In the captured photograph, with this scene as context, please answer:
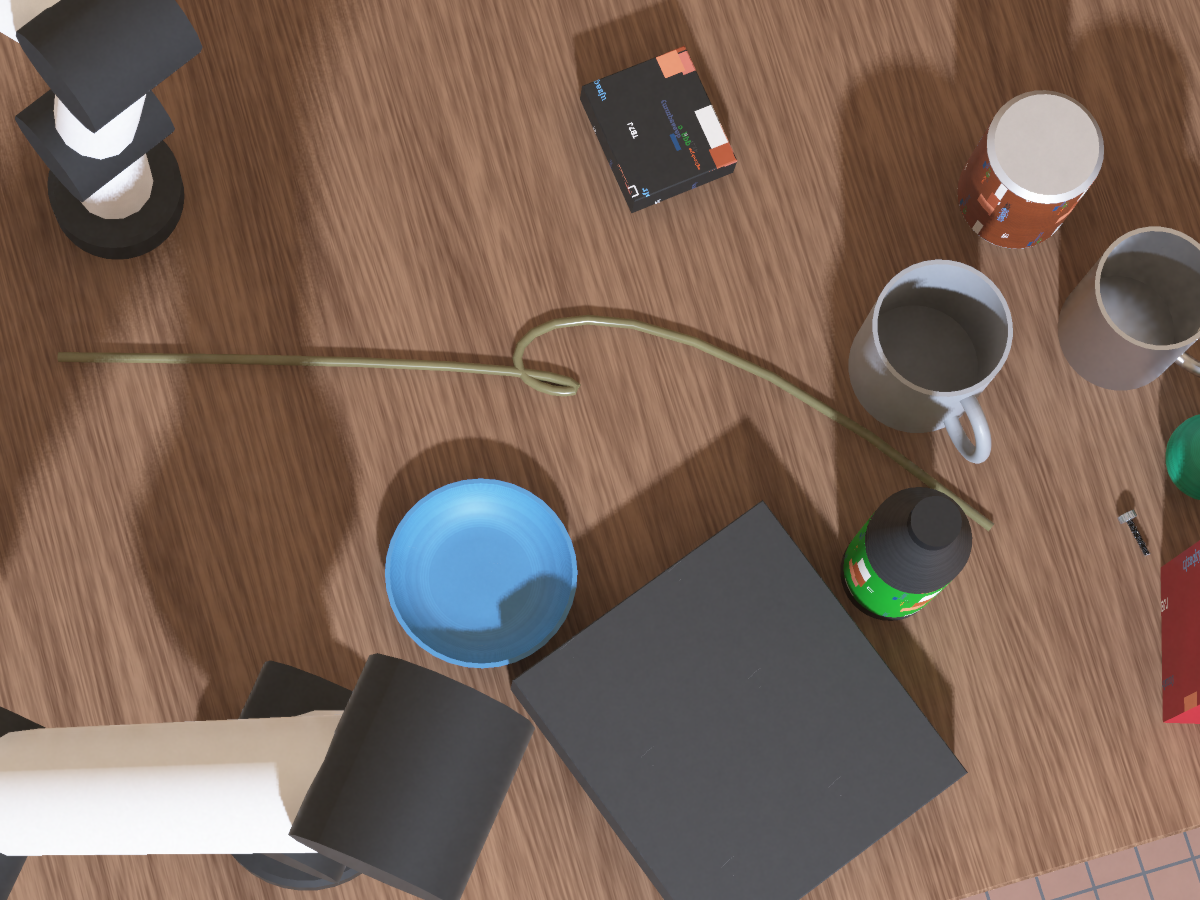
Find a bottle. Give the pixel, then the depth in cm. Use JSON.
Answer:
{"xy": [906, 553], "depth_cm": 175.3}

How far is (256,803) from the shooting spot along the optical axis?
1.520 m

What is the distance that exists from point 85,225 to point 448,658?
358 millimetres

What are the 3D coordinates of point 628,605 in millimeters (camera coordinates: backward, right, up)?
(-1837, 18, -96)

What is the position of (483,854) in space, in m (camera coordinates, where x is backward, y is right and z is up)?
(-1.844, -0.072, -0.251)

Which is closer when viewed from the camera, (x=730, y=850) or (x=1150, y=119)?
(x=730, y=850)

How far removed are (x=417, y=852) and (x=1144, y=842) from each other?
1.985 ft

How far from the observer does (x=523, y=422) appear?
190.4 centimetres

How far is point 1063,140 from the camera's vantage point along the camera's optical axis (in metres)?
1.851

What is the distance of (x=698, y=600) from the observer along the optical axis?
1840mm

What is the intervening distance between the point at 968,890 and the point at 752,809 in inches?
6.09

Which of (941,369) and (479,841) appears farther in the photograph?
(941,369)

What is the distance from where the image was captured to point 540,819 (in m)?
1.851

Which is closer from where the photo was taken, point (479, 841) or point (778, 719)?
point (479, 841)

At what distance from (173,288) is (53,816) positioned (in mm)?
424

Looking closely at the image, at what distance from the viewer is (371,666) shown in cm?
149.2

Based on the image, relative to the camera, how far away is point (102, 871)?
5.996ft

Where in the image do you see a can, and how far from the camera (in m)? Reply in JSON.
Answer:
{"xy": [1030, 169], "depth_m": 1.845}

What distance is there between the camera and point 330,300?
191.3cm
